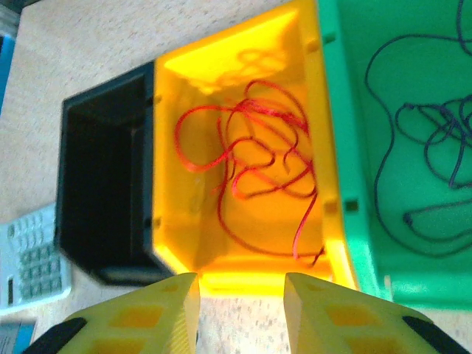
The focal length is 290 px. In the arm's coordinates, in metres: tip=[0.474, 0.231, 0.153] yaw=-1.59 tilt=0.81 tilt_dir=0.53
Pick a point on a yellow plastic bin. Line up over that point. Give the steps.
Yellow plastic bin: pixel (221, 62)
Spot straight below the gripper: (319, 263)
Error right in the picture ~ -0.054 m
Error up in the picture ~ 0.140 m
Picture right, in the arm's axes = (cos(yaw), sin(yaw)) = (cos(-1.59), sin(-1.59)) = (-0.019, -1.000)
Picture up, in the arm's axes = (-sin(yaw), cos(yaw)) = (1.000, -0.019)
Move = error right * picture right + error up * picture up = -0.054 * (-0.019, -1.000) + 0.140 * (1.000, -0.019) = (0.141, 0.051) m
New position = tip + move = (0.474, 0.231) + (0.141, 0.051) = (0.615, 0.282) m
Length of the move = sqrt(0.141**2 + 0.051**2) = 0.150 m
Lined up before moving (within 0.02 m)? 0.150 >= 0.02, so no
